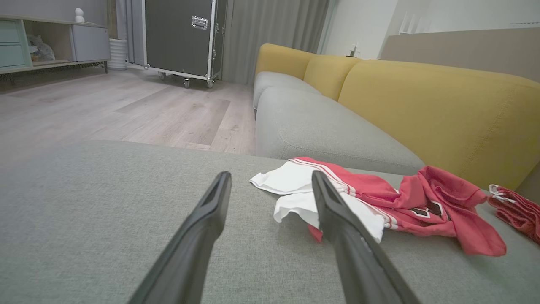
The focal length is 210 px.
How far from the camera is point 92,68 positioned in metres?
2.37

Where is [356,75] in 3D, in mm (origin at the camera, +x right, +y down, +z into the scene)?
(592, -589, 1408)

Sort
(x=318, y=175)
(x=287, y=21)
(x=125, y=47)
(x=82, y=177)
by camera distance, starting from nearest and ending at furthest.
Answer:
(x=318, y=175) < (x=82, y=177) < (x=125, y=47) < (x=287, y=21)

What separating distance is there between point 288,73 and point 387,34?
1.23 m

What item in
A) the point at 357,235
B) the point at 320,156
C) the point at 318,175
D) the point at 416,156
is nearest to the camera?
the point at 357,235

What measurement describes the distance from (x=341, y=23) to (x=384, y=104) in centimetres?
202.3

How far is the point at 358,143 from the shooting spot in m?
0.69

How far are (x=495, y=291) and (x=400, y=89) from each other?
0.96 meters

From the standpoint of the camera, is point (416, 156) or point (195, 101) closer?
point (416, 156)

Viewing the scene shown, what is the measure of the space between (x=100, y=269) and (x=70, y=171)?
0.625 ft

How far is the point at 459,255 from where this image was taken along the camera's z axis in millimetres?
256

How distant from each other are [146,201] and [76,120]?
1402mm

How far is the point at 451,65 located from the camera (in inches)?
41.60

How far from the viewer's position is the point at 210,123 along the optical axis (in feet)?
5.11

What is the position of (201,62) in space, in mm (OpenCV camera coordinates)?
(-765, -1098, 2266)

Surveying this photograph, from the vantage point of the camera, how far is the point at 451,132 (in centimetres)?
69.3

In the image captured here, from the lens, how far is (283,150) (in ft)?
2.10

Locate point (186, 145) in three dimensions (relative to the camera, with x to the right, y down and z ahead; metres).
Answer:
(-0.478, -0.092, 1.180)

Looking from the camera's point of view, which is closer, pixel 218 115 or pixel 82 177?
pixel 82 177

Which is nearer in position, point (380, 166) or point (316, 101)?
point (380, 166)

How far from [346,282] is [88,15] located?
3463mm

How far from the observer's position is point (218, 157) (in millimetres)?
385

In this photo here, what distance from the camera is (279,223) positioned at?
0.25 m
